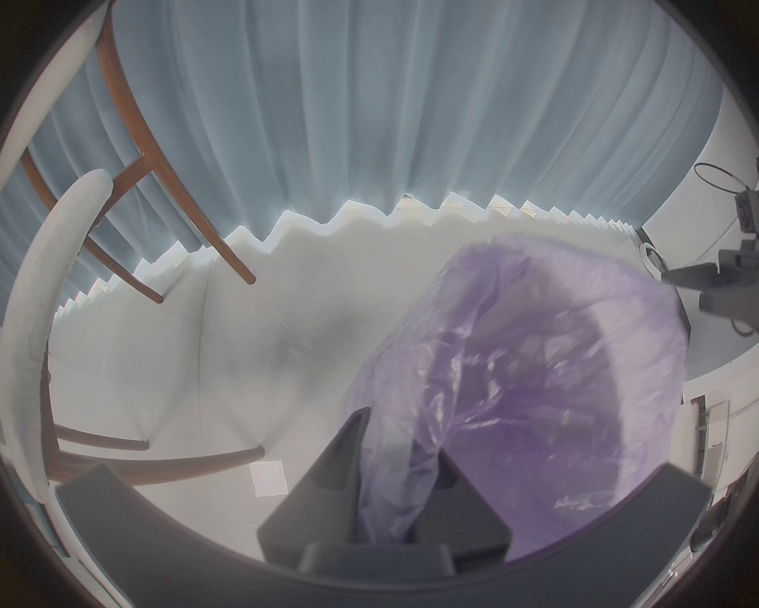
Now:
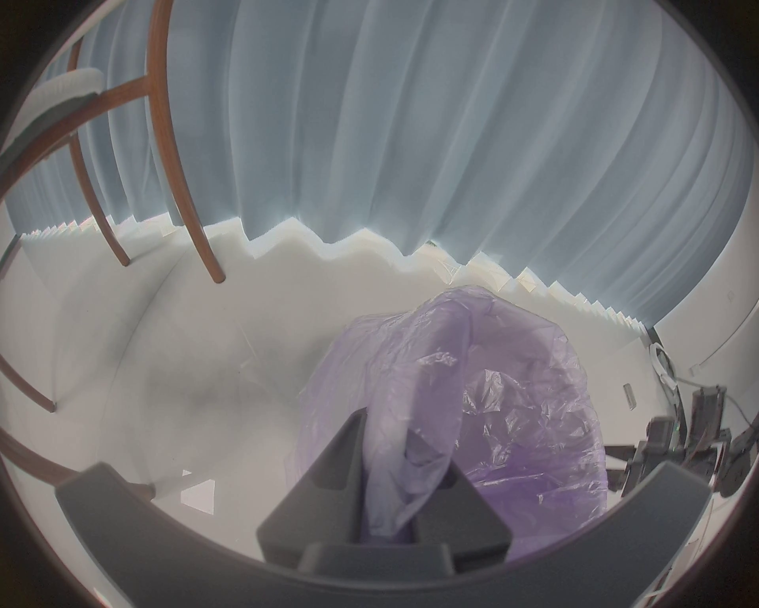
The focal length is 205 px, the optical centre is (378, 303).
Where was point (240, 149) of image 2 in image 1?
[232, 175]
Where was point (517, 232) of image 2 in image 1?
[478, 168]
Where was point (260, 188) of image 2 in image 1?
[256, 198]
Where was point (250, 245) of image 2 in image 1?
[262, 244]
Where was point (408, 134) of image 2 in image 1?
[363, 117]
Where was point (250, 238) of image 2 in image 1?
[262, 238]
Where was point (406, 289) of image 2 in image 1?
[396, 241]
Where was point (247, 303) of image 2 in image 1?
[281, 289]
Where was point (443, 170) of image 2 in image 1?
[400, 142]
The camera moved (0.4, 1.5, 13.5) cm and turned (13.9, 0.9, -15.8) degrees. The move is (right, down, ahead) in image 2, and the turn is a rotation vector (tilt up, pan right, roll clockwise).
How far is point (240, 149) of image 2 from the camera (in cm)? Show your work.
In image 1: (232, 175)
Lens distortion: too large to triangulate
Estimated depth ~ 28.4 cm
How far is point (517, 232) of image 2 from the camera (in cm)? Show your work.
In image 1: (478, 168)
Lens distortion: too large to triangulate
Estimated depth ~ 52.4 cm
